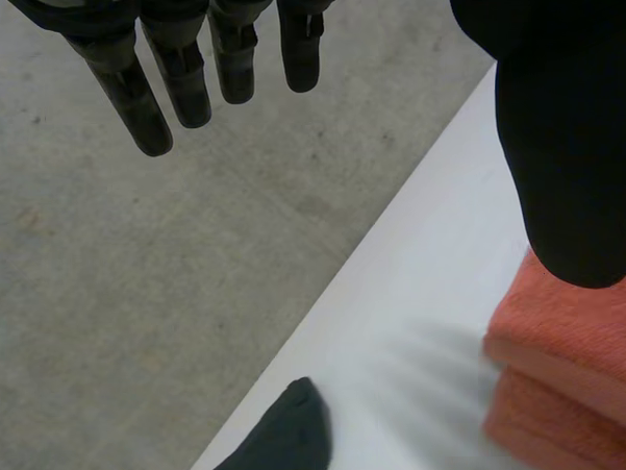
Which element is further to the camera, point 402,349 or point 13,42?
point 13,42

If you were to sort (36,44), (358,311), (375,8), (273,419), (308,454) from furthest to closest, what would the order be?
1. (375,8)
2. (36,44)
3. (358,311)
4. (273,419)
5. (308,454)

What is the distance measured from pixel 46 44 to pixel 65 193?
0.213 m

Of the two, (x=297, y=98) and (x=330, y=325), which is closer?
(x=330, y=325)

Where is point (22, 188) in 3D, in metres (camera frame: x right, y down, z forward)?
(-0.407, -0.066, 0.568)

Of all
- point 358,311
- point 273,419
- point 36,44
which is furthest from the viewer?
point 36,44

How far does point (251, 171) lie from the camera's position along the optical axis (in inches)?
25.81

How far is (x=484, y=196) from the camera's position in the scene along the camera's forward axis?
43.5cm

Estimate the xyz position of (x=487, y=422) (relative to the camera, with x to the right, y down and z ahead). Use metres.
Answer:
(0.103, 0.111, 0.238)

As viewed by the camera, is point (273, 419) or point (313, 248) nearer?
point (273, 419)

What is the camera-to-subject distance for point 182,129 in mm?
629

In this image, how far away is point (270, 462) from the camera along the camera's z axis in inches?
12.73

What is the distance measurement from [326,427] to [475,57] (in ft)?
2.339

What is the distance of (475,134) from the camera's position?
23.28 inches

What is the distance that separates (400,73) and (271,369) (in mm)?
551

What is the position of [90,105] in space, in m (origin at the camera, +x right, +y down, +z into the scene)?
(-0.325, -0.188, 0.595)

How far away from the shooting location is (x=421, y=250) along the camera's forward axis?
470 mm

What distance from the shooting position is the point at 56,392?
0.573 metres

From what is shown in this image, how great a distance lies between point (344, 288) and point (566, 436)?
413 millimetres

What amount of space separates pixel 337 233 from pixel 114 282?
0.355 m

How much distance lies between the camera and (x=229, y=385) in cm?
63.8

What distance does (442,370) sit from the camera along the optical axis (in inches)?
11.89

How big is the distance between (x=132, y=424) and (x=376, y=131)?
0.609m
